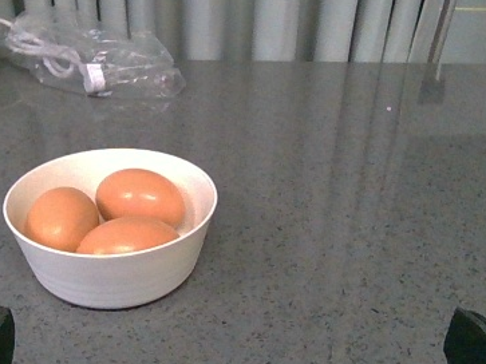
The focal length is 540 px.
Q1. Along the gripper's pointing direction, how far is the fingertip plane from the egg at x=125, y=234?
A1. Roughly 151 mm

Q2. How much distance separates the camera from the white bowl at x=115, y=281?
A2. Roughly 263 mm

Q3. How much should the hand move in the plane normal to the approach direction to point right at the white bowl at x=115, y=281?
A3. 39 mm left, 95 mm down

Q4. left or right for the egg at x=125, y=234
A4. Left

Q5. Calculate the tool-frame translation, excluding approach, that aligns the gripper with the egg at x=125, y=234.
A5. 35 mm left, 79 mm down

